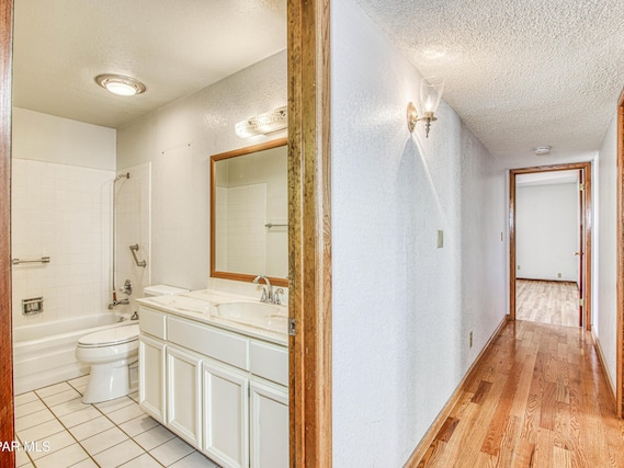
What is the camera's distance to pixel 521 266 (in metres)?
7.96

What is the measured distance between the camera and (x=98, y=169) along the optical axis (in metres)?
3.56

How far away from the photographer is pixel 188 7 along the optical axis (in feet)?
5.55

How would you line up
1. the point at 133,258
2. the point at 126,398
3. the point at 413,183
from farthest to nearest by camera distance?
1. the point at 133,258
2. the point at 126,398
3. the point at 413,183

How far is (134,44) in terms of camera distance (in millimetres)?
2050

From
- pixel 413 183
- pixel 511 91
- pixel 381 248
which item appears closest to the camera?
pixel 381 248

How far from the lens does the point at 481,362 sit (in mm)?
3062

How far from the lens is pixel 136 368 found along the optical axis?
2.74 meters

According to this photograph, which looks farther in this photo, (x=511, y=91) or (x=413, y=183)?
(x=511, y=91)

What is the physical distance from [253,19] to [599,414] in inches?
129

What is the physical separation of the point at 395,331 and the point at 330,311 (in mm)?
550

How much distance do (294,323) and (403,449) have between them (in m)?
1.01

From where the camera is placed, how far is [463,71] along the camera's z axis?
1833mm

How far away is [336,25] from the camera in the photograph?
3.93ft

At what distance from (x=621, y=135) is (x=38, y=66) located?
3945 millimetres

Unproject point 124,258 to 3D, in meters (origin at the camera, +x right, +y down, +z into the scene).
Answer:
(-1.91, 0.25, 3.48)

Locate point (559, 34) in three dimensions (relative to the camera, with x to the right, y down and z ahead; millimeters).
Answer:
(1124, -903, 1464)

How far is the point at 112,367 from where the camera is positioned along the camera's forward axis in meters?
2.60

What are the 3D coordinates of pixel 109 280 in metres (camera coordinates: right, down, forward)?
(-2.16, 0.49, 3.65)

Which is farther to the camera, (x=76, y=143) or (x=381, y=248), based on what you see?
(x=76, y=143)

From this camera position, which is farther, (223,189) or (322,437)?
(223,189)

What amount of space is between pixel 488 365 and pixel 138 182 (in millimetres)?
3728

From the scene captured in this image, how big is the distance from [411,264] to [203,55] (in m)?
1.81
